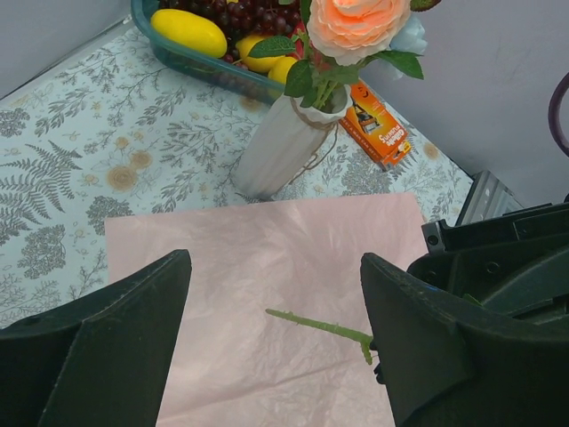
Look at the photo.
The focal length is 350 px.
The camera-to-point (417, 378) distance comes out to 89 mm.
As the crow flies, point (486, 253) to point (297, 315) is 394 mm.
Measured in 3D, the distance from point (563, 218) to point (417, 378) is 129 mm.
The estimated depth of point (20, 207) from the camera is 451 mm.
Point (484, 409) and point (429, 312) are 23 mm apart.
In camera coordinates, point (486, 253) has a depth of 173 mm.
